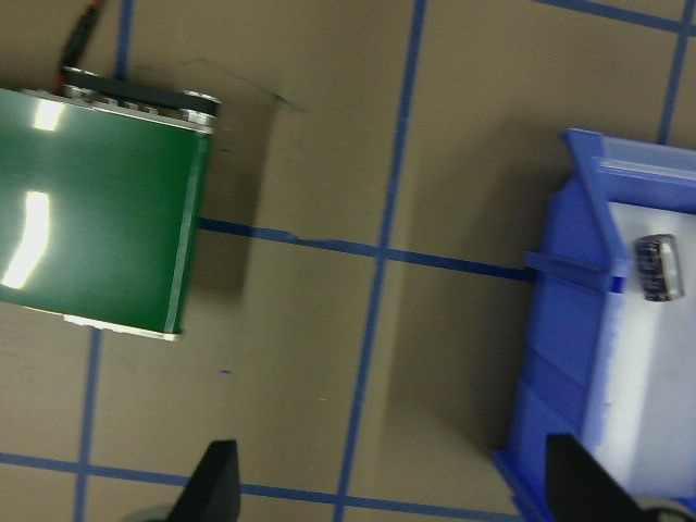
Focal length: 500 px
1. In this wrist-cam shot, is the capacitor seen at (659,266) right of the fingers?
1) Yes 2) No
1
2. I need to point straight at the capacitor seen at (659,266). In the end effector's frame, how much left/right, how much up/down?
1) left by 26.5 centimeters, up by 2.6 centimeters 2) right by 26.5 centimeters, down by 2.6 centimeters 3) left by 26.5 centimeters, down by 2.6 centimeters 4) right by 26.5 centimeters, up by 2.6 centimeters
4
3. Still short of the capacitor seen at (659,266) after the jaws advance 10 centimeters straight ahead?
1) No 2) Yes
2
